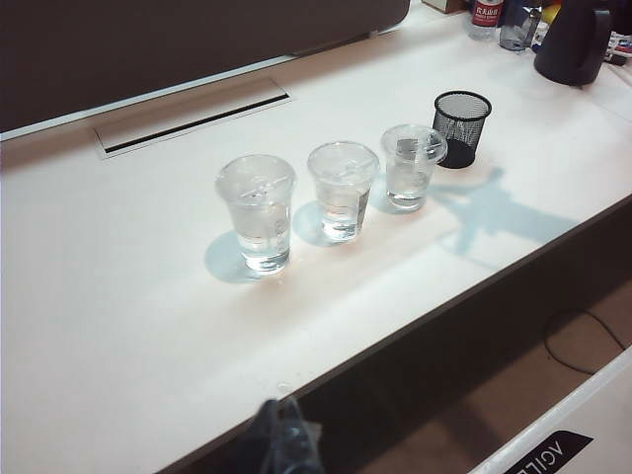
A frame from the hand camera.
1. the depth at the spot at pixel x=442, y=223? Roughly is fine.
About 69 cm.
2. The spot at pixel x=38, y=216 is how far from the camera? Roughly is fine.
About 70 cm.
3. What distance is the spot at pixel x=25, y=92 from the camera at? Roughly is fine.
About 79 cm.
